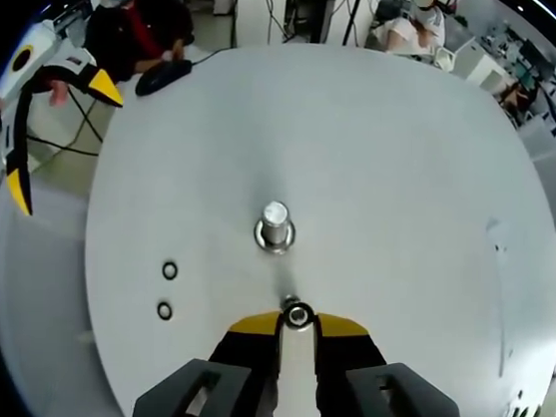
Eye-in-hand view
So is the large bolt @ (275,223) further from the camera than 20 cm, would you say? Return JSON.
Answer:
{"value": false}
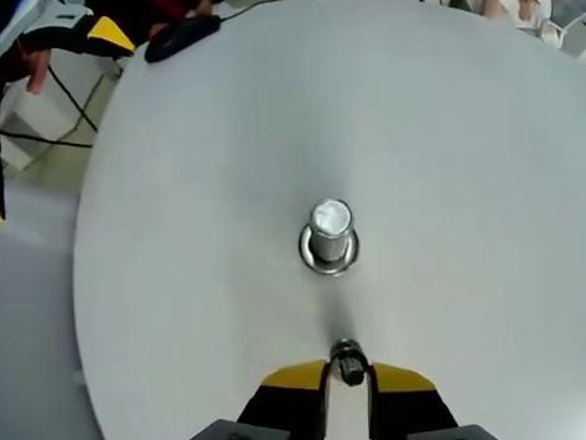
So is the large bolt @ (331,232) further from the camera than 5 cm, would you say? Return JSON.
Answer:
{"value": true}
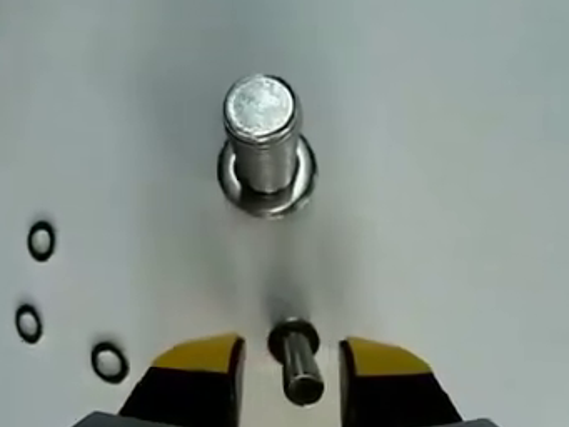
So is the washers @ (29,324) further from the camera than 20 cm, would you say? Return JSON.
Answer:
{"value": false}
